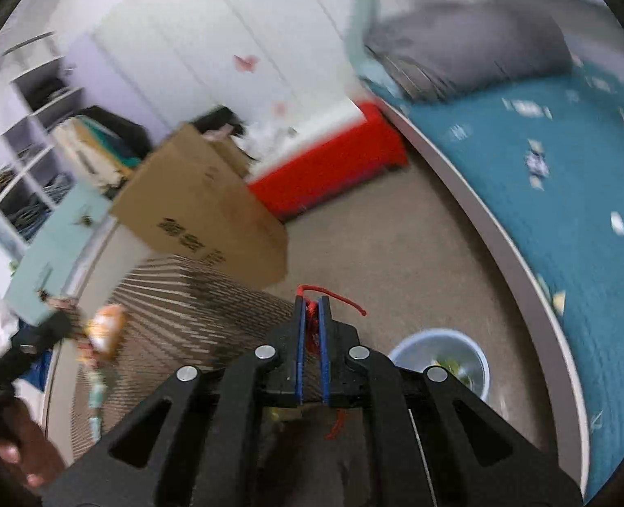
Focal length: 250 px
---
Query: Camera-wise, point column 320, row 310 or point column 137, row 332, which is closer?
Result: point column 320, row 310
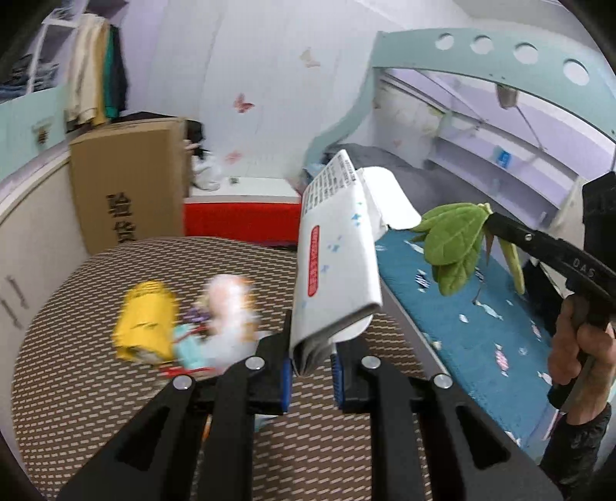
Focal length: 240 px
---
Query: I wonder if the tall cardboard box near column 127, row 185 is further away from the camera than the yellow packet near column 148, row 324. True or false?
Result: true
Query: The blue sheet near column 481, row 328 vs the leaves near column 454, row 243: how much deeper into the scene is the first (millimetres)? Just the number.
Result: 599
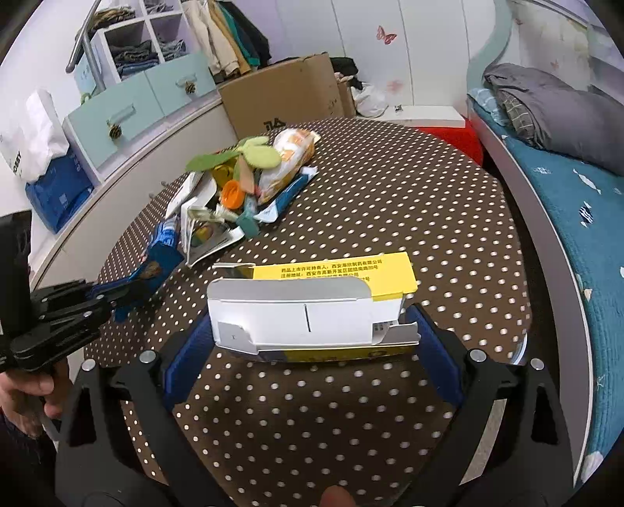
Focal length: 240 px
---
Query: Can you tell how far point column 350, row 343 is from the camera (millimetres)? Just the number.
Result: 102
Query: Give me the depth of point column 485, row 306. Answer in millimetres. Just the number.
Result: 120
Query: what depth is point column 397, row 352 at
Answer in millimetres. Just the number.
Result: 112
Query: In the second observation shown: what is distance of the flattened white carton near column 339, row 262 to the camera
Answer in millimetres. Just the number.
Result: 83
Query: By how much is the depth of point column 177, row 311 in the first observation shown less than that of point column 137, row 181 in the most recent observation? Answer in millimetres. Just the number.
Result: 384
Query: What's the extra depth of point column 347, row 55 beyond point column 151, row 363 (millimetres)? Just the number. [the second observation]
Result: 931
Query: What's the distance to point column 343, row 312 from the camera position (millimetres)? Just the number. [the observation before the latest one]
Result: 72
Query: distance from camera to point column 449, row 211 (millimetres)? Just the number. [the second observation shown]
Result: 174
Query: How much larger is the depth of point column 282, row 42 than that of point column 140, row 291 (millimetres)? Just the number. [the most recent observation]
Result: 957
